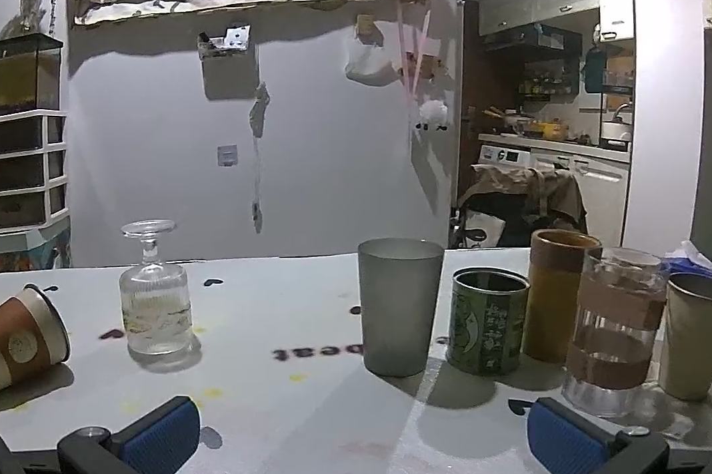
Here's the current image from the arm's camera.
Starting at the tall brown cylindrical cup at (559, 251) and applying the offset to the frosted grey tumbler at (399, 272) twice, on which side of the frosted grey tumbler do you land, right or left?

left

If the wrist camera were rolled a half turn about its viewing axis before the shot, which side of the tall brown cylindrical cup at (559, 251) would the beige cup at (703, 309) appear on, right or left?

left

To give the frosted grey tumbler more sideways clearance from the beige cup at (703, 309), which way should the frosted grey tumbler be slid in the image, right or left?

left

